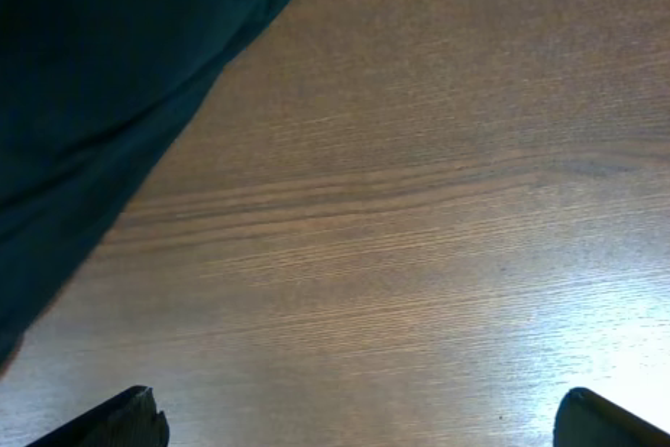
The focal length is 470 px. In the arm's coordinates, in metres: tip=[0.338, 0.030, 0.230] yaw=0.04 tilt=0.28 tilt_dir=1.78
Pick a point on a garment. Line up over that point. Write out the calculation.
Garment: at (54, 87)
Spot straight below the gripper: (376, 238)
Gap right in the picture ≈ -0.225 m
Gap up in the picture ≈ 0.104 m
Picture right, in the arm's axes = (cos(yaw), sin(yaw)) = (cos(0.04), sin(0.04)) = (0.999, 0.040)
Picture up, in the arm's axes = (-sin(yaw), cos(yaw)) = (-0.040, 0.999)
Move = gap right × picture right + gap up × picture up = -0.225 × (0.999, 0.040) + 0.104 × (-0.040, 0.999) = (-0.229, 0.095) m
New position = tip + move = (0.338, 0.030) + (-0.229, 0.095) = (0.109, 0.125) m
Length of the move = √((-0.229)² + 0.095²) = 0.248 m
Lined up already (within 0.02 m)? 0.248 ≥ 0.02, so no
